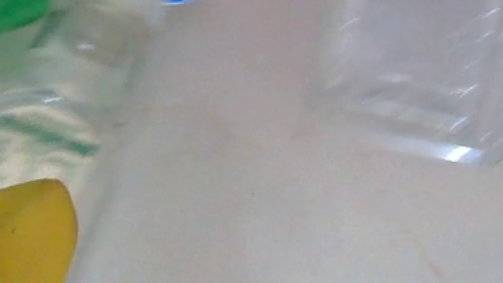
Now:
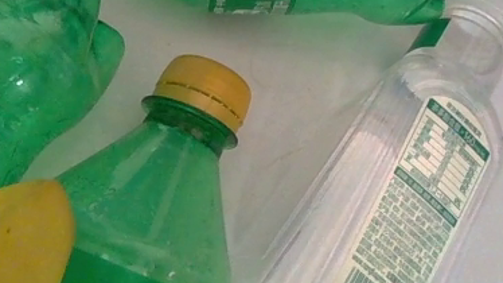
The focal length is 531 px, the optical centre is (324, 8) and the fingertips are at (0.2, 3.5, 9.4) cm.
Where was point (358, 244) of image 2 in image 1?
out of view
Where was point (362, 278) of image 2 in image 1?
out of view
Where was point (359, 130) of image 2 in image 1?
out of view
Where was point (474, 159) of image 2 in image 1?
[69, 162]
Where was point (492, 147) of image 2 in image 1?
[98, 139]
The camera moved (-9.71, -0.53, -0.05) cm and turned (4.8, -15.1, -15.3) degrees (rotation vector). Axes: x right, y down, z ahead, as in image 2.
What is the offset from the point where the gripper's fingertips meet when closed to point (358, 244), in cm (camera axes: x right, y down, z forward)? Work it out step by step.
Same point in image 1: out of view, so can't triangulate
Depth ~ 14.8 cm
Right of the camera = (x - centre x) * depth / focal length = (358 - 324) * 14.8 / 531 = 0.9 cm
Down from the camera = (y - centre y) * depth / focal length = (244 - 8) * 14.8 / 531 = 6.6 cm
From the fingertips = (right, down, depth) - fingertips = (0.9, 6.6, 14.8) - (0.2, 3.5, 9.4) = (0.7, 3.1, 5.4) cm
Between the fingers? no
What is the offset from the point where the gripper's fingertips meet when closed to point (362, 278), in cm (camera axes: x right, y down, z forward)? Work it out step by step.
Same point in image 1: out of view, so can't triangulate
Depth ~ 14.4 cm
Right of the camera = (x - centre x) * depth / focal length = (362 - 324) * 14.4 / 531 = 1.0 cm
Down from the camera = (y - centre y) * depth / focal length = (278 - 8) * 14.4 / 531 = 7.3 cm
From the fingertips = (right, down, depth) - fingertips = (1.0, 7.3, 14.4) - (0.2, 3.5, 9.4) = (0.8, 3.8, 5.0) cm
Between the fingers? no
